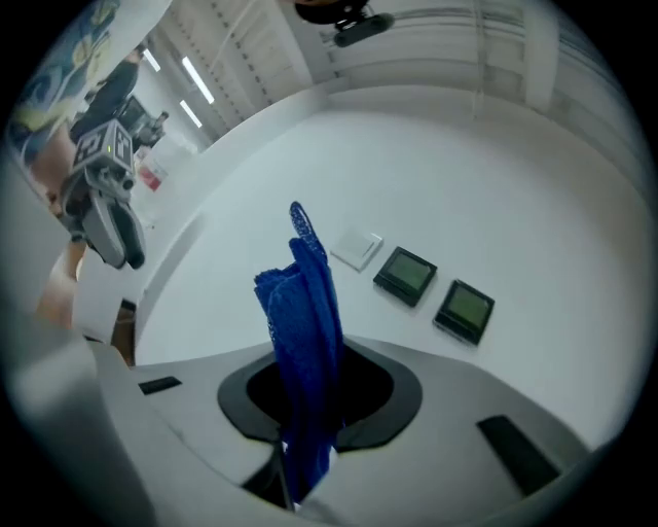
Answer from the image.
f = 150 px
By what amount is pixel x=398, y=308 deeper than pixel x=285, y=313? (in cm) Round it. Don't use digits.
eighteen centimetres
